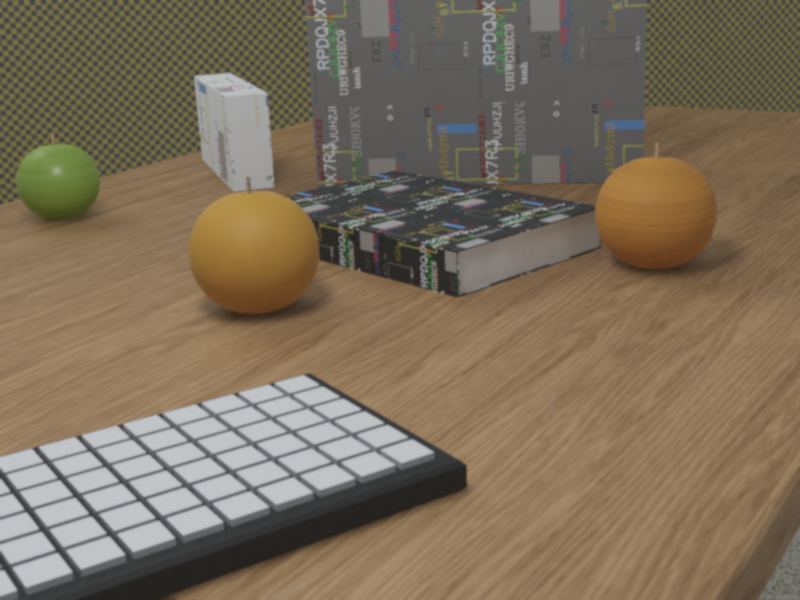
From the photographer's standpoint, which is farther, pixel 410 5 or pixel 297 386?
pixel 410 5

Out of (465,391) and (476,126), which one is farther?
(476,126)

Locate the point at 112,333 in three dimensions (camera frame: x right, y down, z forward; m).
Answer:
(-0.171, 0.020, 0.692)

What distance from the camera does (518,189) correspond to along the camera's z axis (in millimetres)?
1013

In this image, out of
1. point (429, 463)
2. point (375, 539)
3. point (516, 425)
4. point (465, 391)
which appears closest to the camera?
point (375, 539)

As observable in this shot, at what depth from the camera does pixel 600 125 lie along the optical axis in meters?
1.007

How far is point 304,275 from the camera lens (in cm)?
69.6

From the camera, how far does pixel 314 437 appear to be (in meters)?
0.497

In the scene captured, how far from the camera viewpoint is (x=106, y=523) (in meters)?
0.434

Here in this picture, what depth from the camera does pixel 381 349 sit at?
25.43 inches

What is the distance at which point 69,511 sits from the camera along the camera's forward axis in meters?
0.443

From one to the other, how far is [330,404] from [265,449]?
0.170 feet

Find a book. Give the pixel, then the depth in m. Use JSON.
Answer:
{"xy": [444, 230], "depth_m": 0.769}

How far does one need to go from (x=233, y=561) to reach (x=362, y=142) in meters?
0.657

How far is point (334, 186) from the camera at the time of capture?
915 millimetres

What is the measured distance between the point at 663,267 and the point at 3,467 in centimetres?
44.2

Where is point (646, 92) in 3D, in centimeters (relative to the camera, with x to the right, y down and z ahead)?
(95.2, -80.2, 449.5)

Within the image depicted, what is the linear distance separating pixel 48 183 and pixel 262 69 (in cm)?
325.2
